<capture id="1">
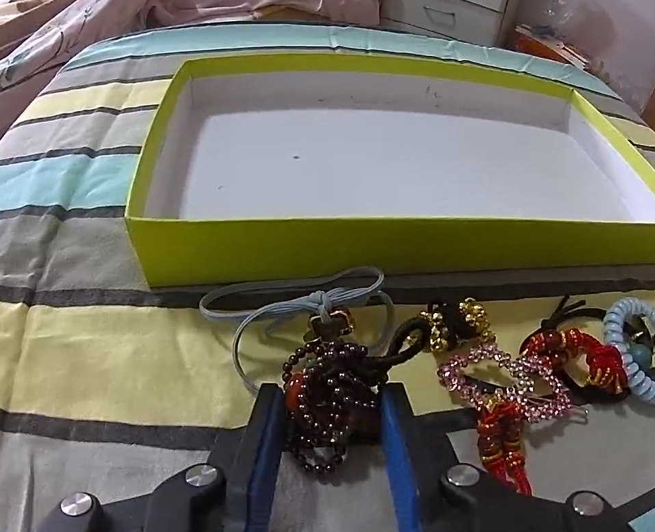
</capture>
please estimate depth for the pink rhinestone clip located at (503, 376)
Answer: 13.5 cm
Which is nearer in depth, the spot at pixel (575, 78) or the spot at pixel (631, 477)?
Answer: the spot at pixel (631, 477)
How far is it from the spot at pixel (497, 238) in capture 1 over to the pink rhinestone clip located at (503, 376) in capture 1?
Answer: 5.2 cm
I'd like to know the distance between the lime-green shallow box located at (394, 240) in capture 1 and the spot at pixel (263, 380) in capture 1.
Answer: 6.5 cm
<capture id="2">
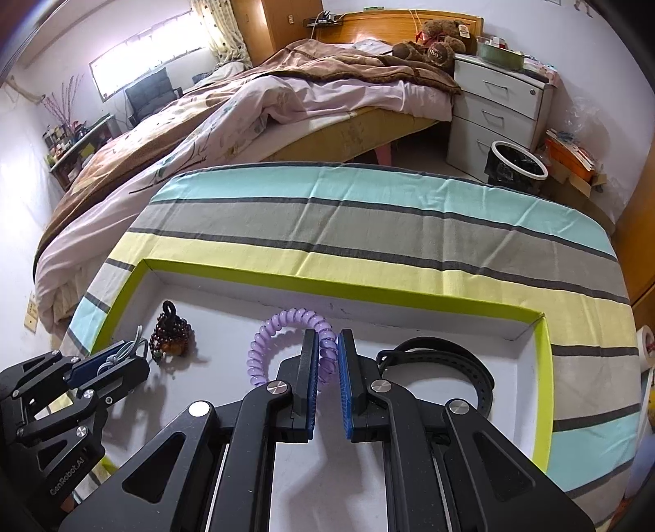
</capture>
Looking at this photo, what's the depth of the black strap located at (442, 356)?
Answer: 11.0 cm
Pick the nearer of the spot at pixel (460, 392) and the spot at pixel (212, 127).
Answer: the spot at pixel (460, 392)
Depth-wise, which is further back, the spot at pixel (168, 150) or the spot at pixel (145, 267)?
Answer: the spot at pixel (168, 150)
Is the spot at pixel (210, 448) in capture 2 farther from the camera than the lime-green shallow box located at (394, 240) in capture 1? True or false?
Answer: false
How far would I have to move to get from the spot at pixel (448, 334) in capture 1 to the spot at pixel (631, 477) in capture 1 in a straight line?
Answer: 9.5 cm
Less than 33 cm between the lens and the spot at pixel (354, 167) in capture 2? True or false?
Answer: true
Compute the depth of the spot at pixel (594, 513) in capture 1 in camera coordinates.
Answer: 5.7 cm
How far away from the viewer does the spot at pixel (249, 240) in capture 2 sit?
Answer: 20.0 cm
